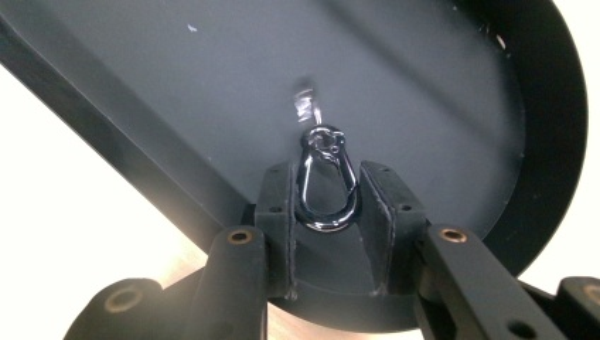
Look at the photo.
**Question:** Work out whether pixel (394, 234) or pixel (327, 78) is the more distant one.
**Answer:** pixel (327, 78)

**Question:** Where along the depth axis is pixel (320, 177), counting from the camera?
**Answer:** approximately 0.128 meters

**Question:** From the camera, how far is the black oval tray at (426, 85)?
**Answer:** approximately 0.140 meters

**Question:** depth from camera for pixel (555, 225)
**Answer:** approximately 0.113 meters

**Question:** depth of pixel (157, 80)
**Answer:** approximately 0.139 meters

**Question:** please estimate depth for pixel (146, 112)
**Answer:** approximately 0.139 meters

